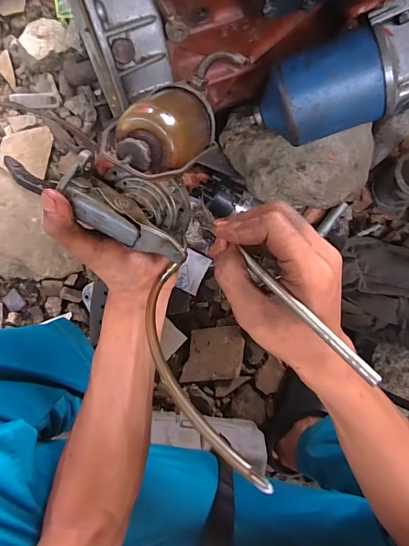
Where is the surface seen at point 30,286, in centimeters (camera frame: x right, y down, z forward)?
(-35.3, 2.8, 73.1)

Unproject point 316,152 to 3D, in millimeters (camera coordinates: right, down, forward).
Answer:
(162, -175, 525)

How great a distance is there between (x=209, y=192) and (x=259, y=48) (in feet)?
0.762

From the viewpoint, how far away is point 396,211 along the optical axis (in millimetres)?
720

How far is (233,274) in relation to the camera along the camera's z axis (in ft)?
0.781

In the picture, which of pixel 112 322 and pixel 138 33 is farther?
pixel 138 33

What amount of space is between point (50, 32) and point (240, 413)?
84.2 cm

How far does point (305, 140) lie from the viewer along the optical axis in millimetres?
473

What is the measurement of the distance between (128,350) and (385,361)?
0.559 m

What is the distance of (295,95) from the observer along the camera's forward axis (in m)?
0.429

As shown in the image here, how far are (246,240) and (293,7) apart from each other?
0.287 m

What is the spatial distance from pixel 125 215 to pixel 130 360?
0.439 feet

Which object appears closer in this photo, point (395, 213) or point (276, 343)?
point (276, 343)

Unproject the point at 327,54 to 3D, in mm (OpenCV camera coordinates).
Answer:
(142, -253, 418)

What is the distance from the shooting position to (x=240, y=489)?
1.508 ft

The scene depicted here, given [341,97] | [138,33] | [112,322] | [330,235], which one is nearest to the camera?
[112,322]

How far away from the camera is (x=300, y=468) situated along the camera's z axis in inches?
23.42

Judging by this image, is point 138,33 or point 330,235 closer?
point 138,33

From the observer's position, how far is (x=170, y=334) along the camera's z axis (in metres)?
0.715

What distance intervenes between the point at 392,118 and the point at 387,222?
0.201 meters

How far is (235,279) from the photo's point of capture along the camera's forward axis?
23.8 cm

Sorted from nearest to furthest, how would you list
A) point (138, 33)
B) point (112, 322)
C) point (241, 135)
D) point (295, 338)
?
point (295, 338), point (112, 322), point (138, 33), point (241, 135)

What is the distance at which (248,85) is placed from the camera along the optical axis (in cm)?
57.0
